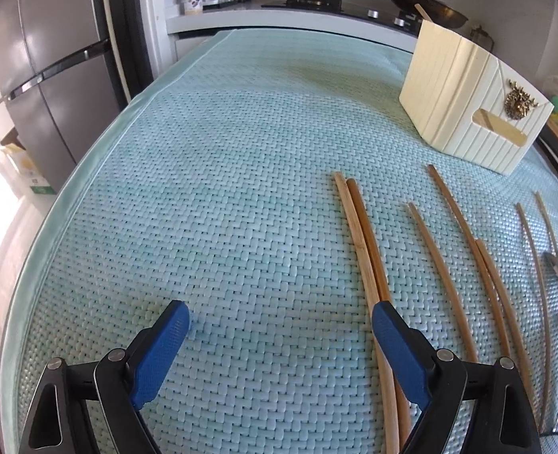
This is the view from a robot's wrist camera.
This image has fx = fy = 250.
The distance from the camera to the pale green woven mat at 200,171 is 170 mm.
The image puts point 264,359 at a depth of 104 mm.
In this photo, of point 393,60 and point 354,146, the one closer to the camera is point 354,146.
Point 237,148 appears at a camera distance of 185 mm.
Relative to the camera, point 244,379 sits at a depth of 97 mm.
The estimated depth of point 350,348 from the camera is 107 mm.
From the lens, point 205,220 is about 147 mm away.
